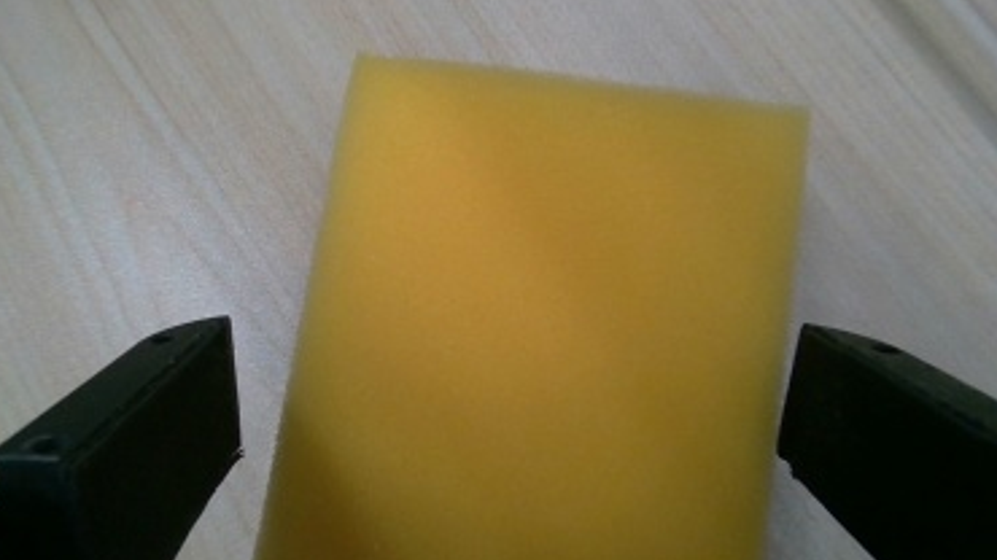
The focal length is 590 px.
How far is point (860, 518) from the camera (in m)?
0.073
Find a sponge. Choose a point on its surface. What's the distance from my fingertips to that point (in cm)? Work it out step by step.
Where the fingertips would meet: at (495, 330), depth ≈ 11.2 cm
Sponge: at (540, 364), depth ≈ 8.3 cm
Ahead = object depth - fingertip depth = 8.3 - 11.2 = -2.9 cm
Right of the fingertips ≈ 0.4 cm
Down from the fingertips ≈ 0.3 cm
Total distance = √(ahead² + right² + down²) = √((-2.9)² + 0.4² + 0.3²) = 2.9 cm
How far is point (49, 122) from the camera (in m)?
0.128
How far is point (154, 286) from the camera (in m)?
0.122
